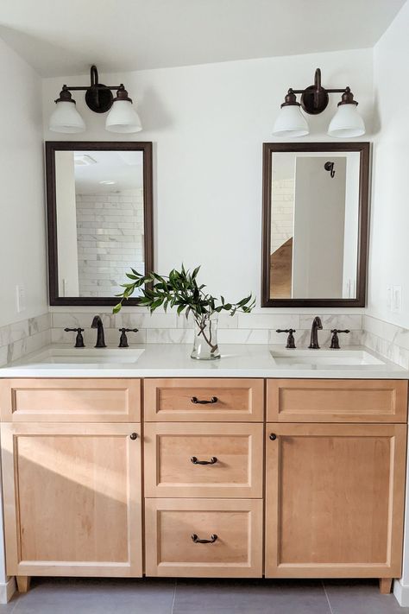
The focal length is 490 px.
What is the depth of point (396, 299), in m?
2.059
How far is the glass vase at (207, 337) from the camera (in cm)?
212.5
